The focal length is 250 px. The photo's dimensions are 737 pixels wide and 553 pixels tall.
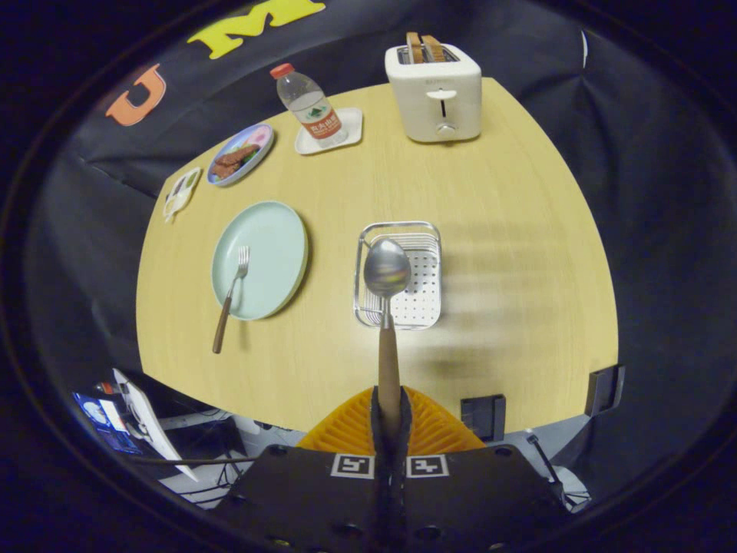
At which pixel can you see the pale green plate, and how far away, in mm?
[259, 259], 378 mm

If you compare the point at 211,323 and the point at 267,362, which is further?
the point at 211,323

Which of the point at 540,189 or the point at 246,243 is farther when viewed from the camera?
the point at 246,243

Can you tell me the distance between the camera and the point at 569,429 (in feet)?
1.892

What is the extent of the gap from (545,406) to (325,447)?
28.8cm

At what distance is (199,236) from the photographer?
0.462 metres

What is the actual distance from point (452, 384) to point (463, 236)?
208 millimetres

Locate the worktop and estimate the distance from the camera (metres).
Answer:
[510,253], 0.269 metres

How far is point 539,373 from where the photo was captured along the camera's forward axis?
0.219 m

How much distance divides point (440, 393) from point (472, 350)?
2.78 inches

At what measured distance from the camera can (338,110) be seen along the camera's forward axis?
0.422 m

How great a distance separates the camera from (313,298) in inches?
13.17

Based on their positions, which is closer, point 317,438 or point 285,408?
point 317,438

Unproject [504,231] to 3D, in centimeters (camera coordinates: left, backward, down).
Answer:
(-17.1, -27.7, -6.7)

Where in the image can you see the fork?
(223,319)

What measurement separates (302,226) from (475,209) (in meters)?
0.240

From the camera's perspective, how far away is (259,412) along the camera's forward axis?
1.053 feet

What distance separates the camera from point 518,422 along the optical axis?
0.682 ft

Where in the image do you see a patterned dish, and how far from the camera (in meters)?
[241,153], 0.447 meters

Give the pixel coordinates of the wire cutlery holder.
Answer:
(422,286)

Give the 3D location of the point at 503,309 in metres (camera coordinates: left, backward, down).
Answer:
(-0.156, -0.255, 0.045)

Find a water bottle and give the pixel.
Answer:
[309,104]

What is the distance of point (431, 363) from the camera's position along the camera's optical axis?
0.868 ft
